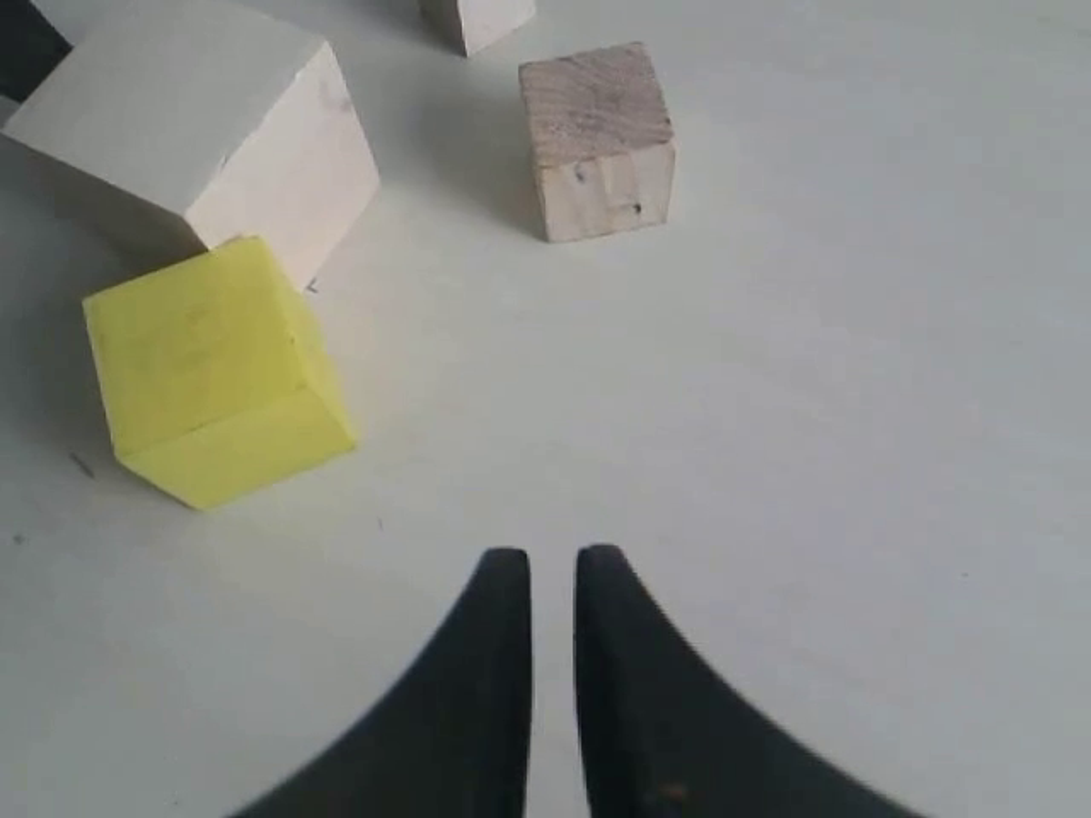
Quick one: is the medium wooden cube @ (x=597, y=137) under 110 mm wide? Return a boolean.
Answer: True
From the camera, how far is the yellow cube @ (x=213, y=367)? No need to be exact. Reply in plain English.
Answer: Around 257 mm.
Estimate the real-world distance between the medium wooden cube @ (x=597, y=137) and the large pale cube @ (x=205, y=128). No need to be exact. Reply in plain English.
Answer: Around 131 mm.
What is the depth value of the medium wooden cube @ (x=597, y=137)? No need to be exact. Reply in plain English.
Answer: Around 300 mm.
